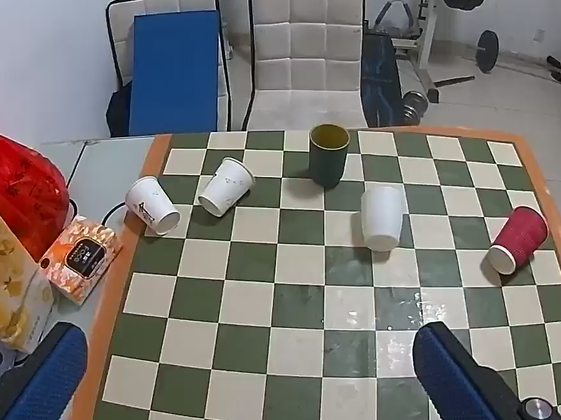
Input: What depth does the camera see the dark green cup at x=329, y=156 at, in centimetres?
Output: ~67.4 cm
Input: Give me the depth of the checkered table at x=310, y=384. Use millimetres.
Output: ~517 mm
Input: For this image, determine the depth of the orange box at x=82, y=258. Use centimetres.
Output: ~61.0 cm
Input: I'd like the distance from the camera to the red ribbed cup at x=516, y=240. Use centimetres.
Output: ~55.6 cm
